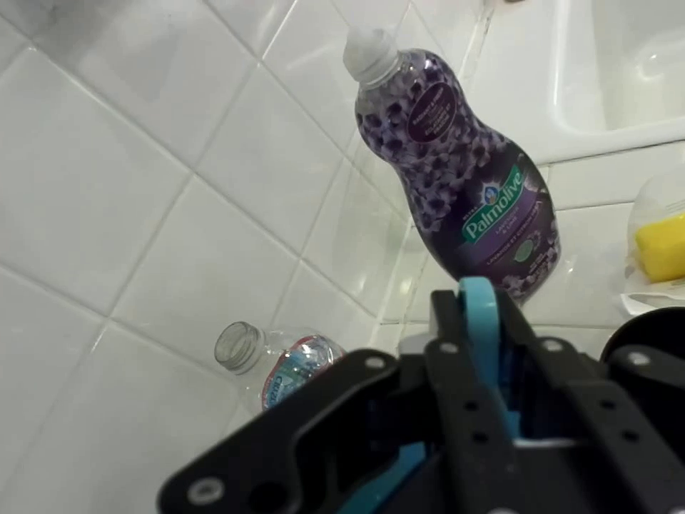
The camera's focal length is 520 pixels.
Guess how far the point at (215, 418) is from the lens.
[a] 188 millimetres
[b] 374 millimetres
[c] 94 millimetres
b
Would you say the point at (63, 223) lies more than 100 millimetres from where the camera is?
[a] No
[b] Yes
b
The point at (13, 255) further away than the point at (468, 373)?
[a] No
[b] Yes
b
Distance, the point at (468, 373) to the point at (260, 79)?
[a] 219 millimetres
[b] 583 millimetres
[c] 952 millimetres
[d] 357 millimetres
d
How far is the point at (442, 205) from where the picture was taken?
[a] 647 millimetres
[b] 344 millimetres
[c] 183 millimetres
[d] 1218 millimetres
b
